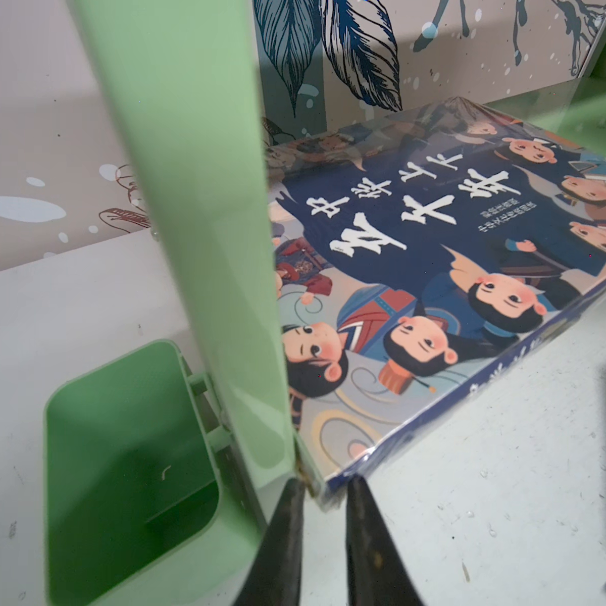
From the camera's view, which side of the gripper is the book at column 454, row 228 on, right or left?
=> right
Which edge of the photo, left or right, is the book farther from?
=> left
